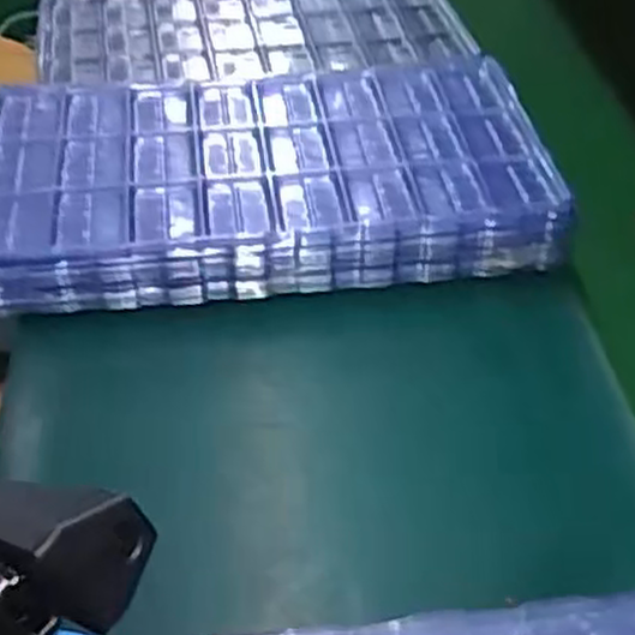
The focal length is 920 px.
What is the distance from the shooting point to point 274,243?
591 mm

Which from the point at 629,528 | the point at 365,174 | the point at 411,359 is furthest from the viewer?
the point at 365,174

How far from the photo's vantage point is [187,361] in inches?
22.12

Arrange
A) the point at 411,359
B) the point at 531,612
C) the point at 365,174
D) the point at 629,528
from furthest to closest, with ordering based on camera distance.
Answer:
the point at 365,174
the point at 411,359
the point at 629,528
the point at 531,612

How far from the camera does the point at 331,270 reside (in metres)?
0.61

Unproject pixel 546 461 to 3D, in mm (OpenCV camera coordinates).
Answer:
(135, 85, 533)

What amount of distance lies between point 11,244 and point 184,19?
0.41m

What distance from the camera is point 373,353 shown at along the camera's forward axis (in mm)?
572

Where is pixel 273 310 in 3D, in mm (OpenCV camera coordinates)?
(-29, -4, 607)

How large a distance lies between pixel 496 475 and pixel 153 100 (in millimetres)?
389

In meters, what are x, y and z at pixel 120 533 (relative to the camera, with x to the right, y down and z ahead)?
(-0.051, 0.057, 0.240)

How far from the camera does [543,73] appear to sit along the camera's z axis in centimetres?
114.2

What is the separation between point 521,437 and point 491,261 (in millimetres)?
133

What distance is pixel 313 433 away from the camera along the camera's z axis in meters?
0.54

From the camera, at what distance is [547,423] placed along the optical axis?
1.780ft

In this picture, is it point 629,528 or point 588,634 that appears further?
point 629,528

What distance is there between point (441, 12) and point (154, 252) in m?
0.48

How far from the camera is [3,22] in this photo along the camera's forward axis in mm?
1554

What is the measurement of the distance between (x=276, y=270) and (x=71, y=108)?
0.23m

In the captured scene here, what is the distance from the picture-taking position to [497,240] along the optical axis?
60.8cm

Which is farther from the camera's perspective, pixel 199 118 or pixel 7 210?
pixel 199 118

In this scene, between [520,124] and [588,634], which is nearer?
[588,634]

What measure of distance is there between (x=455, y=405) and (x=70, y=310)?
0.818 ft
